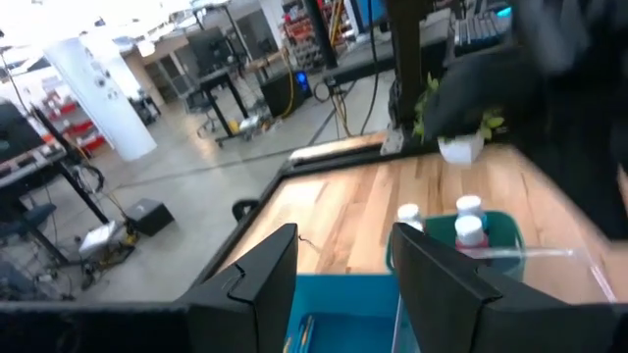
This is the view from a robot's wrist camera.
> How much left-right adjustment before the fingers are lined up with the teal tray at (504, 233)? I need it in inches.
Best guess: 8.3 inches right.
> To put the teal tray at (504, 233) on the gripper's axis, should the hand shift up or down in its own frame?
Move down.
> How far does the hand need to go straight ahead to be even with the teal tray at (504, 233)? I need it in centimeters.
23.2 centimeters ahead.
